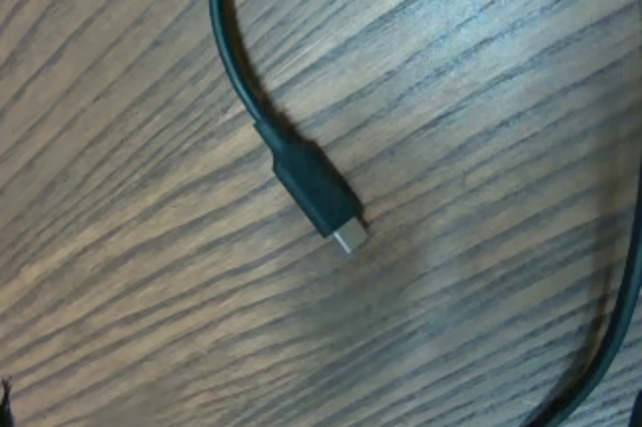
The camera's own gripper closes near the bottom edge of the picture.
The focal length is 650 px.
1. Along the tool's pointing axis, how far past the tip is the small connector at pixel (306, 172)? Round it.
3 inches.
